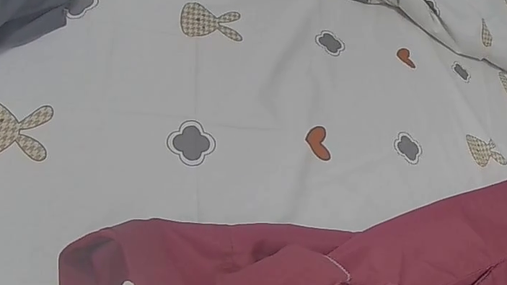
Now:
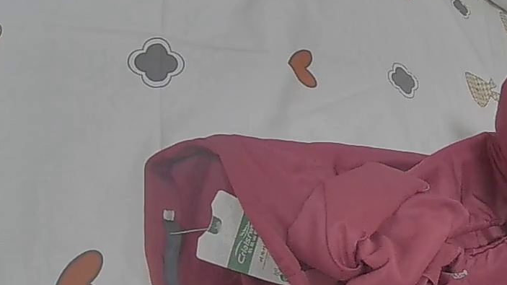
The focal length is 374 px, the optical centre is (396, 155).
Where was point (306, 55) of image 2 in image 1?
[321, 130]
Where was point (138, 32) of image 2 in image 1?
[174, 115]
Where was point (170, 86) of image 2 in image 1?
[204, 164]
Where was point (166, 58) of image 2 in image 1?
[200, 139]
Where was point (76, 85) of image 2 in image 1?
[123, 163]
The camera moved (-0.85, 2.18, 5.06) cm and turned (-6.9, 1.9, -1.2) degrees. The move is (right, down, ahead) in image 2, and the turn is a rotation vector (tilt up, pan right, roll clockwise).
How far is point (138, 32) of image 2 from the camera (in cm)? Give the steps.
Match in image 1: (174, 115)
Lens distortion: too large to triangulate
Estimated depth: about 28.1 cm
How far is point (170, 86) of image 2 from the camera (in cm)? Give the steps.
Match in image 1: (204, 164)
Lens distortion: too large to triangulate
Estimated depth: about 28.4 cm
